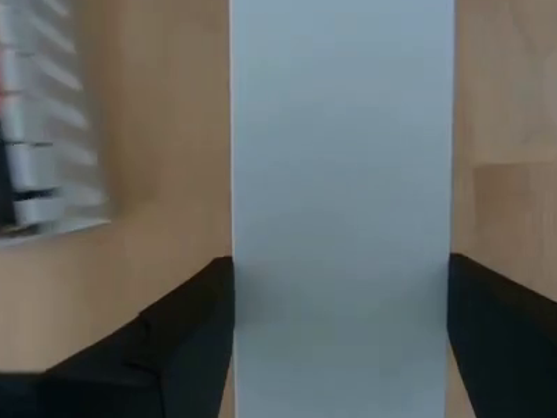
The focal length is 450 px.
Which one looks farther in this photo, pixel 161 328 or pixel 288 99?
pixel 288 99

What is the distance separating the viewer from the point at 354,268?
102 mm

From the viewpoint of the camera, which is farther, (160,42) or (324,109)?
(160,42)

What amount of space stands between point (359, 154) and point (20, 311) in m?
0.146

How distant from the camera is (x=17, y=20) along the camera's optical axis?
0.179 meters

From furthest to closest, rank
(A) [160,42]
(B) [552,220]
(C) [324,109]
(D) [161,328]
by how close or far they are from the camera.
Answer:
(A) [160,42], (B) [552,220], (C) [324,109], (D) [161,328]

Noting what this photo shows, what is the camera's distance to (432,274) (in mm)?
101

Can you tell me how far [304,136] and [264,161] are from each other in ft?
0.035

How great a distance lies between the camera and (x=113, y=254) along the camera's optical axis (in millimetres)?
169

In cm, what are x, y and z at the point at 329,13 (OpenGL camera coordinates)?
(1.1, 4.2, -9.6)

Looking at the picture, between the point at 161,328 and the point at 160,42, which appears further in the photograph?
the point at 160,42

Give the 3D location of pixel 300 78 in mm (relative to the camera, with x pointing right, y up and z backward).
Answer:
(5, 28, -97)

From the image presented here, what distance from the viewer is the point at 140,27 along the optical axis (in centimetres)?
17.4

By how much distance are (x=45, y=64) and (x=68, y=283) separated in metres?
0.085

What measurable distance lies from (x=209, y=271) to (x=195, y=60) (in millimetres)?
103

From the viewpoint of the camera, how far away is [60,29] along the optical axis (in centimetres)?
17.8

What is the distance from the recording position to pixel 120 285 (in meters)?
0.168

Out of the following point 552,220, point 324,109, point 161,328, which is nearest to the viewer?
point 161,328

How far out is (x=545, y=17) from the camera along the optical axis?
156 millimetres

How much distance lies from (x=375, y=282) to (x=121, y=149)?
114 millimetres

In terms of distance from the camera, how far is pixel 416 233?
0.100m

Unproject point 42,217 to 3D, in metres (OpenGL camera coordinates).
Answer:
(-0.089, -0.003, -0.172)

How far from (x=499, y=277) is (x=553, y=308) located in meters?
0.016
